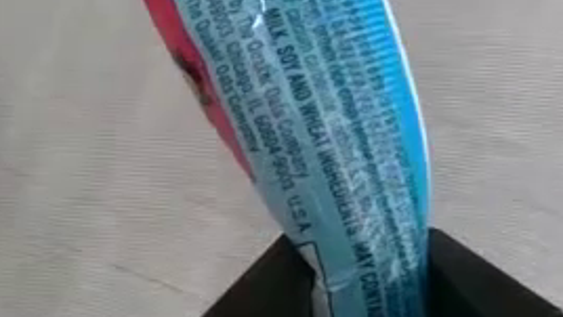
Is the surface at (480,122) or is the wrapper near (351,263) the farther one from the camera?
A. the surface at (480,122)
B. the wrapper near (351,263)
A. the surface at (480,122)
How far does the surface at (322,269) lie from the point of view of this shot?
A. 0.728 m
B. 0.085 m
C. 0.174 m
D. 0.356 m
B. 0.085 m
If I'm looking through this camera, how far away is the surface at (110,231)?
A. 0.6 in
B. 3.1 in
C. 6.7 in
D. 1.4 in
C. 6.7 in
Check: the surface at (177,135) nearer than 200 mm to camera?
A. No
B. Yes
B. Yes
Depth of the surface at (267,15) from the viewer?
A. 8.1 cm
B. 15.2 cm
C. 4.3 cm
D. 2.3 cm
A. 8.1 cm
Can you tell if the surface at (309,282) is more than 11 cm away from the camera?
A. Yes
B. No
B. No
